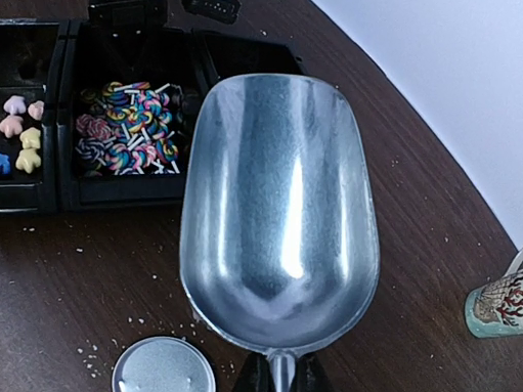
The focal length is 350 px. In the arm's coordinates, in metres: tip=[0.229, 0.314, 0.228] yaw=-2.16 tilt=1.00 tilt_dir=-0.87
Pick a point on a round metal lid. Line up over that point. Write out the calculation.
Round metal lid: at (164, 381)
Where the gripper would land: (186, 362)
Gap right in the image ~ -0.017 m
Gap up in the image ~ -0.019 m
Image right, in the arm's axes = (cos(yaw), sin(yaw)) = (cos(-2.16), sin(-2.16)) = (-0.556, -0.831)
Image up, in the arm's axes = (-sin(yaw), cos(yaw)) = (0.831, -0.556)
Move = gap right * image right + gap up * image up = -0.017 * (-0.556, -0.831) + (-0.019) * (0.831, -0.556) = (-0.006, 0.025) m
Target = tip + move = (0.229, 0.314) + (-0.006, 0.025) = (0.223, 0.339) m
Distance to move = sqrt((-0.006)**2 + 0.025**2) = 0.026 m
Already lined up (within 0.02 m)? 0.026 >= 0.02, so no
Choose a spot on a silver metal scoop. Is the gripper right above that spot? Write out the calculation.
Silver metal scoop: at (279, 241)
Where the gripper would land: (186, 362)
Gap right in the image ~ -0.003 m
Gap up in the image ~ 0.038 m
Image right, in the arm's axes = (cos(yaw), sin(yaw)) = (cos(-2.16), sin(-2.16)) = (-0.556, -0.831)
Image up, in the arm's axes = (-sin(yaw), cos(yaw)) = (0.831, -0.556)
Move = gap right * image right + gap up * image up = -0.003 * (-0.556, -0.831) + 0.038 * (0.831, -0.556) = (0.033, -0.019) m
Target = tip + move = (0.229, 0.314) + (0.033, -0.019) = (0.262, 0.295) m
Distance to move = sqrt(0.033**2 + (-0.019)**2) = 0.038 m
Lined up (within 0.02 m)? 0.038 >= 0.02, so no
